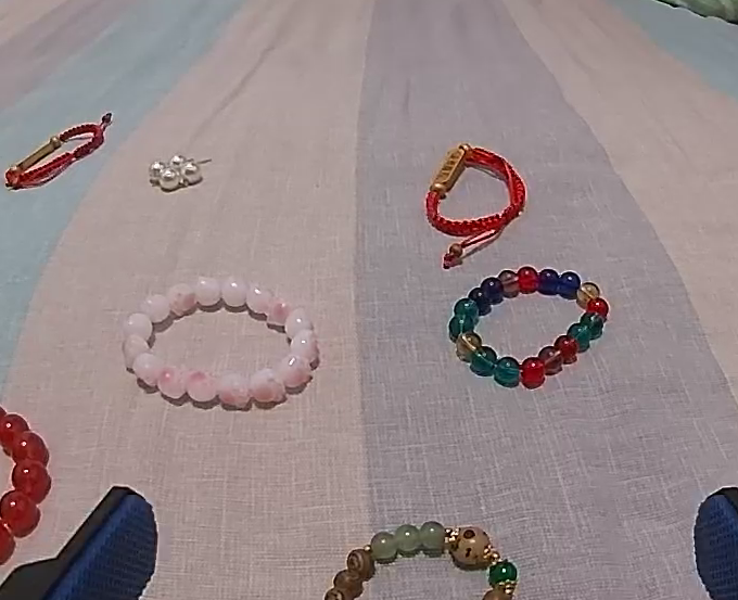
For the surface at (x=344, y=591) versus the surface at (x=191, y=263), closer to the camera is the surface at (x=344, y=591).
The distance of the surface at (x=344, y=591) from the surface at (x=465, y=585) is about 0.04 m.
Between the surface at (x=100, y=342) and the surface at (x=366, y=547), the object deeper in the scene is the surface at (x=100, y=342).
The Euclidean distance from the surface at (x=630, y=501) to the surface at (x=366, y=547) measures 0.09 m.
From where the picture was taken, the surface at (x=363, y=590) is about 0.18 m away.
From where the picture was taken, the surface at (x=630, y=501) is about 0.20 m away.
Taking depth into account, the surface at (x=363, y=590) and the surface at (x=191, y=263) are 0.17 m apart.
The distance from the camera to the surface at (x=465, y=585) is 0.18 m.
